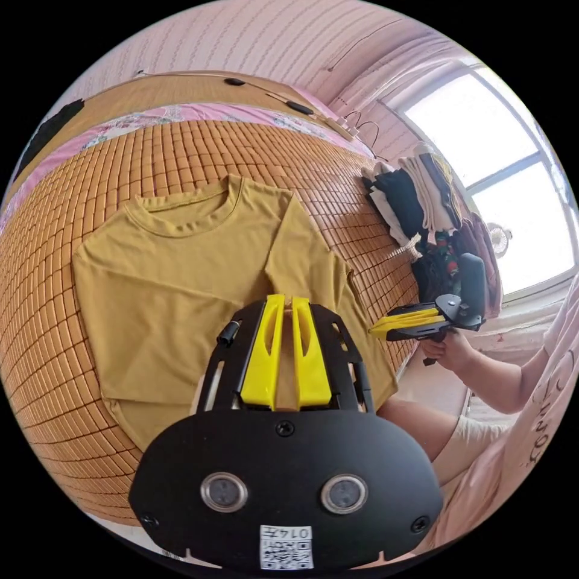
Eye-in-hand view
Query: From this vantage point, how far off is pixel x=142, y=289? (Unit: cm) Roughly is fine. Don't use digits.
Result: Eighteen centimetres
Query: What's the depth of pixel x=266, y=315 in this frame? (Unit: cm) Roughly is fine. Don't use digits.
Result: Ten centimetres
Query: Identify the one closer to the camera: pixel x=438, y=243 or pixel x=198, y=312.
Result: Pixel x=198, y=312
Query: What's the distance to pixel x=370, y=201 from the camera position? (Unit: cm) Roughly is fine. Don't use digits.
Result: Fifty-five centimetres
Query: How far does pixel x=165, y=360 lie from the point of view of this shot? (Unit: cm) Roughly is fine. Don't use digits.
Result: Seventeen centimetres
